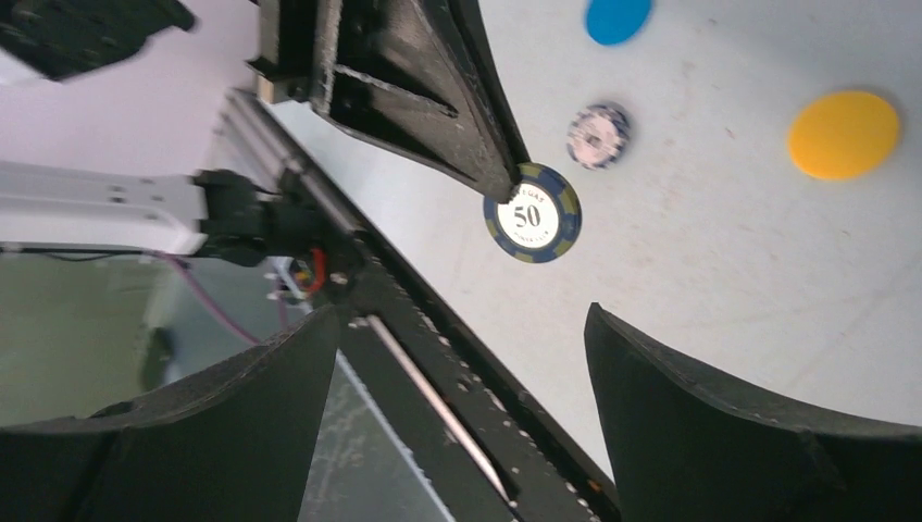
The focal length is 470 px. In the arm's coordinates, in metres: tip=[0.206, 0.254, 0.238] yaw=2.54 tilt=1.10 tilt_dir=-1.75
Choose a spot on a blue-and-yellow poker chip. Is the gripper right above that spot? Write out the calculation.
Blue-and-yellow poker chip: at (536, 223)
Spot straight below the gripper: (666, 300)
Offset right in the image ≈ 0.009 m (measured parallel to the ground, though from here the point appears left of the landing spot)
Offset up in the image ≈ 0.031 m
Image right, in the arm's axes = (cos(yaw), sin(yaw)) = (cos(2.54), sin(2.54)) = (-0.824, 0.566)
Image up, in the arm's axes = (-sin(yaw), cos(yaw)) = (-0.566, -0.824)
Move = offset right × image right + offset up × image up = 0.009 × (-0.824, 0.566) + 0.031 × (-0.566, -0.824) = (-0.025, -0.020) m
Target = tip + move = (0.206, 0.254) + (-0.025, -0.020) = (0.181, 0.234) m
Length of the move = √((-0.025)² + (-0.020)²) = 0.032 m
Lined up (within 0.02 m)? 0.032 ≥ 0.02, so no
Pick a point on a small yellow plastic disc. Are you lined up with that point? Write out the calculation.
Small yellow plastic disc: at (843, 138)
Spot straight below the gripper: (666, 300)
Offset right in the image ≈ 0.101 m
Offset up in the image ≈ 0.093 m
Image right, in the arm's axes = (cos(yaw), sin(yaw)) = (cos(2.54), sin(2.54)) = (-0.824, 0.566)
Image up, in the arm's axes = (-sin(yaw), cos(yaw)) = (-0.566, -0.824)
Move = offset right × image right + offset up × image up = 0.101 × (-0.824, 0.566) + 0.093 × (-0.566, -0.824) = (-0.136, -0.019) m
Target = tip + move = (0.206, 0.254) + (-0.136, -0.019) = (0.070, 0.235) m
Length of the move = √((-0.136)² + (-0.019)²) = 0.137 m
Lined up (within 0.02 m)? 0.137 ≥ 0.02, so no
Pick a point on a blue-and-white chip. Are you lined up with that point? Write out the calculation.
Blue-and-white chip: at (600, 127)
Spot straight below the gripper: (666, 300)
Offset right in the image ≈ -0.037 m
Offset up in the image ≈ 0.124 m
Image right, in the arm's axes = (cos(yaw), sin(yaw)) = (cos(2.54), sin(2.54)) = (-0.824, 0.566)
Image up, in the arm's axes = (-sin(yaw), cos(yaw)) = (-0.566, -0.824)
Move = offset right × image right + offset up × image up = -0.037 × (-0.824, 0.566) + 0.124 × (-0.566, -0.824) = (-0.040, -0.123) m
Target = tip + move = (0.206, 0.254) + (-0.040, -0.123) = (0.166, 0.131) m
Length of the move = √((-0.040)² + (-0.123)²) = 0.129 m
Lined up (within 0.02 m)? 0.129 ≥ 0.02, so no
